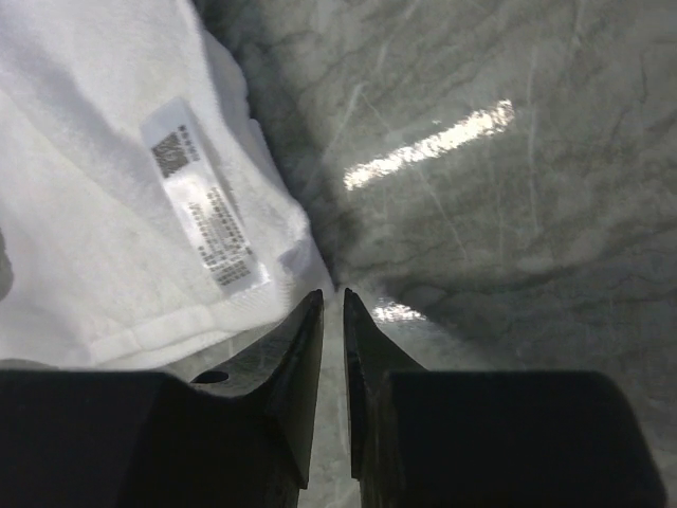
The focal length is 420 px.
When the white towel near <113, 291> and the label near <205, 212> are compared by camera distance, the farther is the white towel.
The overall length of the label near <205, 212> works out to 82 mm.
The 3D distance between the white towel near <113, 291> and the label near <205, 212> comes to 139 mm.
